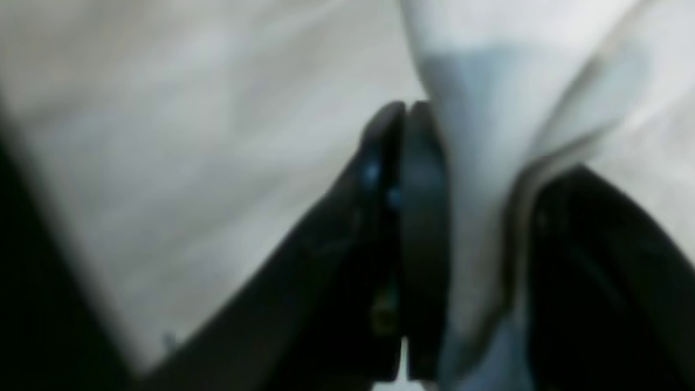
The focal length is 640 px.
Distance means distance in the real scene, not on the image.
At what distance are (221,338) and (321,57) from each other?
0.384 ft

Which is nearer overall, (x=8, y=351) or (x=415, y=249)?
(x=415, y=249)

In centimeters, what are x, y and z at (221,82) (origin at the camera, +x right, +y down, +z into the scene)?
(-3.3, -3.1, 18.7)

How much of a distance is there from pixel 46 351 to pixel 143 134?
87mm

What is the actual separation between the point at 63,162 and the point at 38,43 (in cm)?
3.4

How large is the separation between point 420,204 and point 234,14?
0.110m

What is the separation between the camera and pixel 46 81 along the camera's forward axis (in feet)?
0.652

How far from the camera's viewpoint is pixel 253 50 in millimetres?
182

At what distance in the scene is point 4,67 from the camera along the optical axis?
7.87 inches

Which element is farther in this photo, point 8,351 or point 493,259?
point 8,351

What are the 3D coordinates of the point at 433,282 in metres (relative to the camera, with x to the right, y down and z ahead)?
(0.013, 0.013, 0.092)

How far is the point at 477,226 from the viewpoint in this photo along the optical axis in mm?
90

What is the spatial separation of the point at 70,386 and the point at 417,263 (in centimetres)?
18.4

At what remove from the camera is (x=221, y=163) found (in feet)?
0.641

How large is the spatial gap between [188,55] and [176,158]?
0.030 metres

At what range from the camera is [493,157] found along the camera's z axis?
0.311ft

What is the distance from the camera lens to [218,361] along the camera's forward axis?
2.76 inches

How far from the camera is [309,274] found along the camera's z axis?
0.081m

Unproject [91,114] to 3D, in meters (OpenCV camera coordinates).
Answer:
(-0.070, -0.023, 0.199)

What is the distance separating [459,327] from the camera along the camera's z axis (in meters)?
0.094
